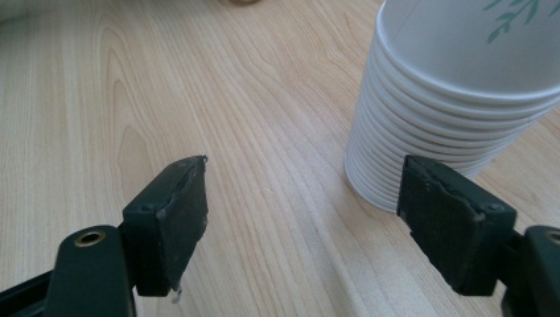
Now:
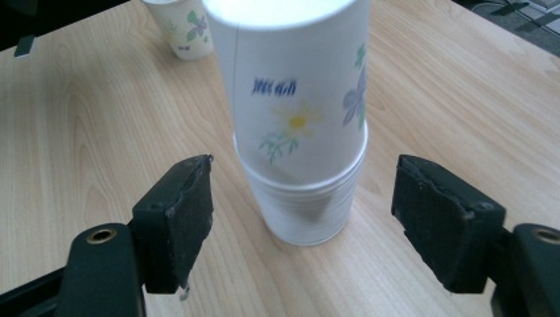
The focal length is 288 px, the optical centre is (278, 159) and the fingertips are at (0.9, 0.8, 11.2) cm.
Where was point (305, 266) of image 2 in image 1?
[405, 238]
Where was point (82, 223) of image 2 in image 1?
[115, 166]
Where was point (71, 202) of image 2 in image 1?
[103, 141]
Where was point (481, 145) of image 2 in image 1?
out of view
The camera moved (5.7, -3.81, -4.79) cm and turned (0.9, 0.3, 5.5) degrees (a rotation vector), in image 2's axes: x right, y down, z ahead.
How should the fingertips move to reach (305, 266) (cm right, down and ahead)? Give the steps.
Match in image 1: (405, 238)
Lens distortion: small
Without the rotation = (405, 238) rotated by (-0.9, -0.3, -5.5) degrees = (411, 230)
Parallax in x = 411 - 305 = 106 px
Pixels from centre = 411 - 278 = 133 px
Depth = (focal length × move right - pixels from centre × move ahead) / parallax = (288 × 5.7 - 133 × (-4.79)) / 106 = (1641.6 - (-637.07)) / 106 = 2278.67 / 106 = 21.5 cm
Right of the camera = (x - centre x) × depth / focal length = (305 - 278) × 21.5 / 288 = 2.0 cm
Down from the camera = (y - centre y) × depth / focal length = (266 - 159) × 21.5 / 288 = 8.0 cm
From the fingertips = (right, down, depth) - fingertips = (2.0, 8.0, 21.5) - (0.9, 0.8, 11.2) = (1.1, 7.2, 10.3) cm
Would the fingertips close on that exact spot? no
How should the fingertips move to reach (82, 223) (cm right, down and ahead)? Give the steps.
Match in image 1: (115, 166)
Lens distortion: small
Without the rotation = (115, 166) rotated by (-0.9, -0.3, -5.5) degrees = (114, 186)
Parallax in y = 186 - 223 = -37 px
Pixels from centre = 186 - 159 = 27 px
Depth = (focal length × move down - pixels from centre × move ahead) / parallax = (288 × (-3.81) - 27 × (-4.79)) / (-37) = (-1097.28 - (-129.33)) / (-37) = -967.95 / (-37) = 26.2 cm
Right of the camera ≈ -18.1 cm
Down from the camera ≈ 6.0 cm
From the fingertips = (right, down, depth) - fingertips = (-18.1, 6.0, 26.2) - (0.9, 0.8, 11.2) = (-19.0, 5.2, 15.0) cm
Would the fingertips close on that exact spot? no
